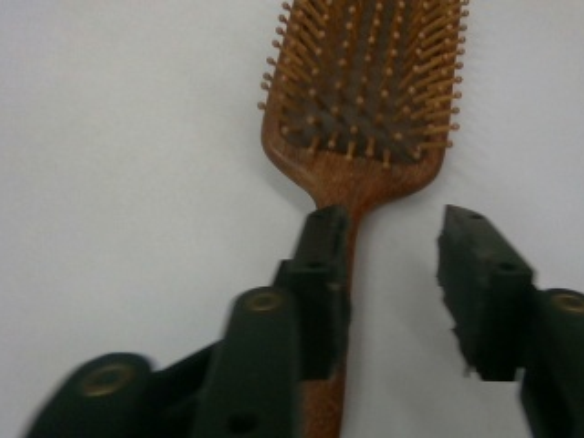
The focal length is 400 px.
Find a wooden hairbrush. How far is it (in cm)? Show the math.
Position in the image: (358, 126)
Endpoints: (264, 122), (447, 137)
Apparent size = √((447 − 264)² + (137 − 122)²) = 184 px
Real size ≈ 7.9 cm
Distance = focal length × real size / apparent size = 400 × 7.9 / 184 = 17.2 cm
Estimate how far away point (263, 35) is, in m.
0.201
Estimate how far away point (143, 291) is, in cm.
16.2
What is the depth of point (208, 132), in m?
0.184
